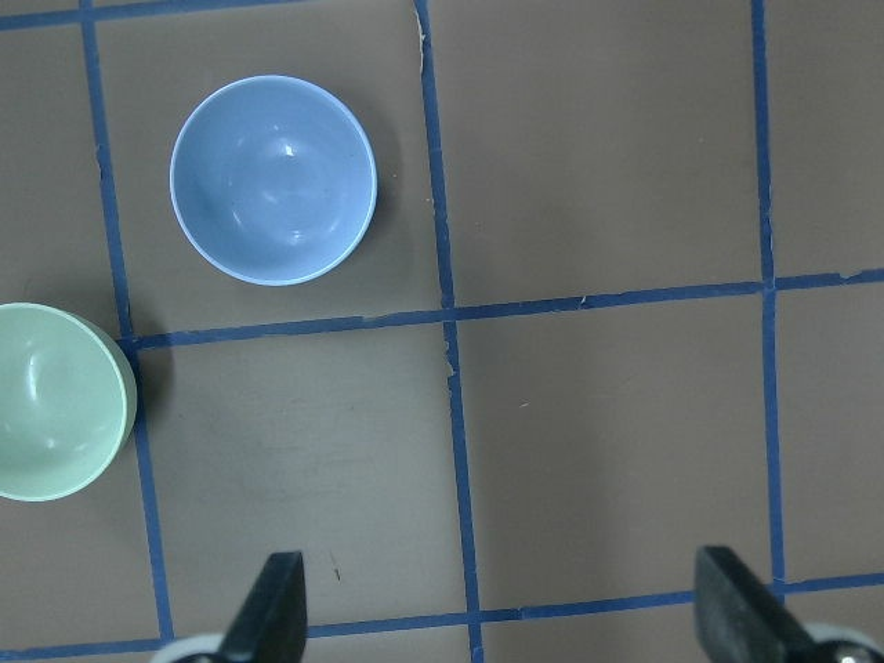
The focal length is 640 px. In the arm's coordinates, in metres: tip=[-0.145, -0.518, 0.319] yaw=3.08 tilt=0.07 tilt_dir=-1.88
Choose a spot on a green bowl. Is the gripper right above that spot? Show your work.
Green bowl: pixel (69, 399)
Where the gripper would land: (459, 389)
Offset right in the picture ≈ -0.291 m
Offset up in the picture ≈ 0.001 m
Picture right, in the arm's axes = (cos(yaw), sin(yaw)) = (cos(3.08), sin(3.08)) = (-0.998, 0.062)
Picture up, in the arm's axes = (-sin(yaw), cos(yaw)) = (-0.062, -0.998)
Move = offset right × picture right + offset up × picture up = -0.291 × (-0.998, 0.062) + 0.001 × (-0.062, -0.998) = (0.290, -0.019) m
Target = tip + move = (-0.145, -0.518) + (0.290, -0.019) = (0.145, -0.537) m
Length of the move = √(0.290² + (-0.019)²) = 0.291 m
Lined up (within 0.02 m)? 0.291 ≥ 0.02, so no
